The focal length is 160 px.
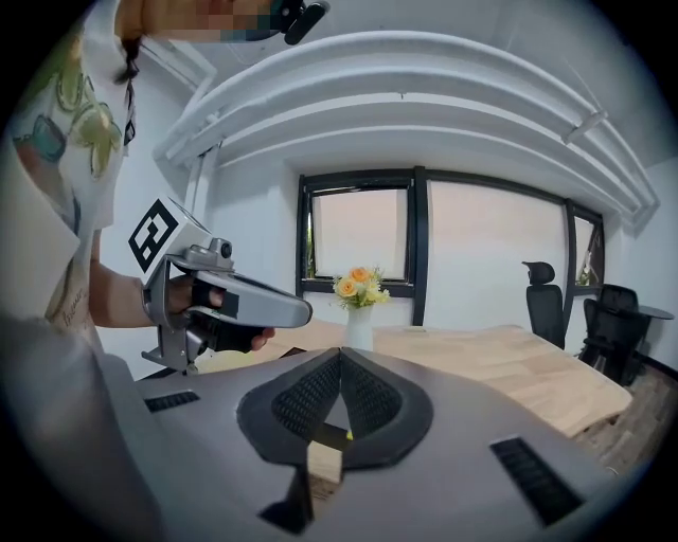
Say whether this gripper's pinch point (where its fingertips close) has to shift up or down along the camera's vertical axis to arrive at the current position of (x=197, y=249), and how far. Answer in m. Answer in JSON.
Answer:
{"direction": "up", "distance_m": 0.073}

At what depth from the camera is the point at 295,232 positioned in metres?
1.241

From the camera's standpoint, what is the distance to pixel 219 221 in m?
1.151

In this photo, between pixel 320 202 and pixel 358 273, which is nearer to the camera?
pixel 358 273

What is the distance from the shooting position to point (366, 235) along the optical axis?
131.7 centimetres

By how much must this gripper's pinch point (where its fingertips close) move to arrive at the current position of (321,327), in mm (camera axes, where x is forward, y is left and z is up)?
(723, 96, -262)

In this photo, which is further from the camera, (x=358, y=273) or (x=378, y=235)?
(x=378, y=235)

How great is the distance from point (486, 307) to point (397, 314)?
0.755 metres

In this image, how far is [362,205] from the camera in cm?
128.6

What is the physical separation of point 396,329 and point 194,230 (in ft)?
2.920

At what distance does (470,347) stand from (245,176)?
1.813 metres

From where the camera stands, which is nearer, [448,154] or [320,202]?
[448,154]

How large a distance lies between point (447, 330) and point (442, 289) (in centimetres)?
43.4

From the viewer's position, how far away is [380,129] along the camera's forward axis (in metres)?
0.825

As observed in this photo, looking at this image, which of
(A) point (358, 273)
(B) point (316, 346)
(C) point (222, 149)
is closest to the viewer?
(A) point (358, 273)

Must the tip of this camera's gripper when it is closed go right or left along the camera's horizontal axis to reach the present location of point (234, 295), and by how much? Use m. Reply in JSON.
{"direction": "left", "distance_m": 0.077}

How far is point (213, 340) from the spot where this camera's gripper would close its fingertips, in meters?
0.138

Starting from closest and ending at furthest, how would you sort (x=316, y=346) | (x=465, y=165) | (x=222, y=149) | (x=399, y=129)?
(x=316, y=346)
(x=399, y=129)
(x=465, y=165)
(x=222, y=149)

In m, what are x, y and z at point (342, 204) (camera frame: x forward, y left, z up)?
(1.324, -0.017, 0.559)

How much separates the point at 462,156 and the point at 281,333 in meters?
1.573

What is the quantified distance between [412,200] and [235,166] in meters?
1.497

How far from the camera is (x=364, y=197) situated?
1269mm

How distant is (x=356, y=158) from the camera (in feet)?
3.290

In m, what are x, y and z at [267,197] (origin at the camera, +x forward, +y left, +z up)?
(1.017, 0.518, 0.510)

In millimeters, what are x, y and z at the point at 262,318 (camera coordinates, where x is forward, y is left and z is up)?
(120, 64, -40)

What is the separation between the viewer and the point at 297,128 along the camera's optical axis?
0.908 m

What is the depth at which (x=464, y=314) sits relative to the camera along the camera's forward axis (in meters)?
1.052
